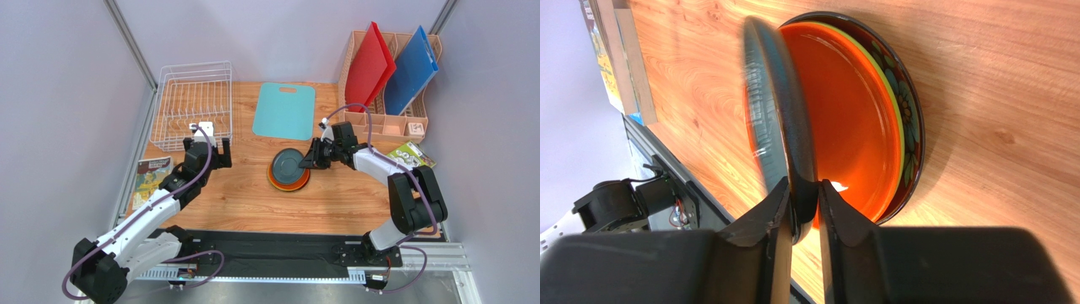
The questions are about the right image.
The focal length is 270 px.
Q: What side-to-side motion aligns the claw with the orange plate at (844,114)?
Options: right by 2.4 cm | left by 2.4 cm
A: right by 2.4 cm
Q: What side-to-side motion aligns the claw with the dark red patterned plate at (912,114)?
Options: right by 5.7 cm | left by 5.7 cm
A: right by 5.7 cm
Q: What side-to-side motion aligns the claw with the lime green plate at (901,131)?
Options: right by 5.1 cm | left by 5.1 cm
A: right by 5.1 cm
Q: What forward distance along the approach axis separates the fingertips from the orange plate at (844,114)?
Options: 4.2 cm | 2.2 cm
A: 4.2 cm
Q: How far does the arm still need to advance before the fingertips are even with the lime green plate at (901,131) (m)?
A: 0.018 m
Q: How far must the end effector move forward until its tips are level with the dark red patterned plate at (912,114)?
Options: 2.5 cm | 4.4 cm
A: 2.5 cm
